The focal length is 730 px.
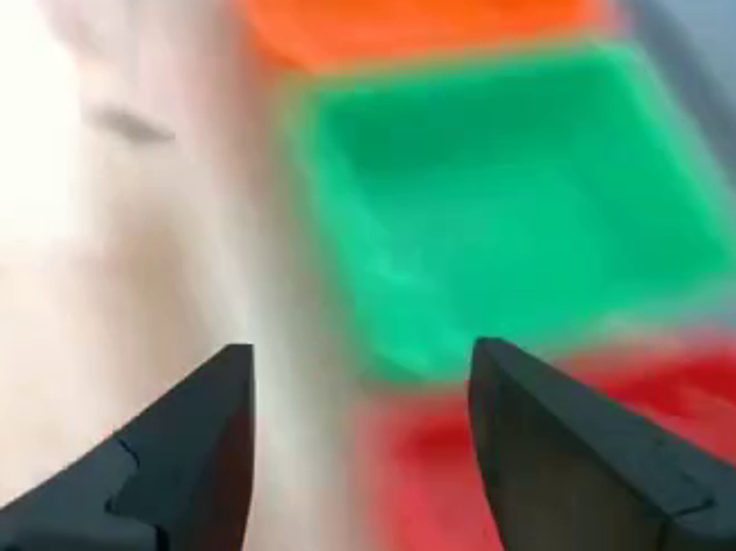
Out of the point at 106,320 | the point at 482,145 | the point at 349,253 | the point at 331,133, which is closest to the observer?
the point at 349,253

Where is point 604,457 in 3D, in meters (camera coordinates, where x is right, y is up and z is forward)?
(0.022, -0.017, 0.073)

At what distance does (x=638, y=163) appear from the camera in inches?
13.11

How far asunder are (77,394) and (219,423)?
361 millimetres

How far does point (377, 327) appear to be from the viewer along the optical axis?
0.249 metres

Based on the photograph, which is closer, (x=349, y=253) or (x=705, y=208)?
(x=349, y=253)

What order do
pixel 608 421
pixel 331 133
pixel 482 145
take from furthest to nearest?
pixel 482 145 → pixel 331 133 → pixel 608 421

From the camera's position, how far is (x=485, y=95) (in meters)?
0.318

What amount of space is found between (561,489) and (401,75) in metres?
0.229

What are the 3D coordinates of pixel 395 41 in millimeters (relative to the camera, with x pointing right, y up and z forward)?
(10, 93, 289)

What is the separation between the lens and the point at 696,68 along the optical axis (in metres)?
0.730

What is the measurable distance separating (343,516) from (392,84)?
0.261 metres

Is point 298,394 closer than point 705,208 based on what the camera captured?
No

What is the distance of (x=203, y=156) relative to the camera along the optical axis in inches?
19.40

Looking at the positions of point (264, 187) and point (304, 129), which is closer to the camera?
point (304, 129)

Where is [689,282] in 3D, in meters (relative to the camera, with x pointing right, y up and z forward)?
(0.130, -0.002, 0.313)

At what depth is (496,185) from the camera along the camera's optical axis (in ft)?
1.200

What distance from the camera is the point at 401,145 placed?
1.066ft

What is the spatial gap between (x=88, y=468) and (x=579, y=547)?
50 millimetres

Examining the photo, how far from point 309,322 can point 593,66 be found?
233 mm

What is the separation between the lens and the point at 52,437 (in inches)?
15.35

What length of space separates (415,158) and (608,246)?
101mm

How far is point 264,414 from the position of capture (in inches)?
17.23
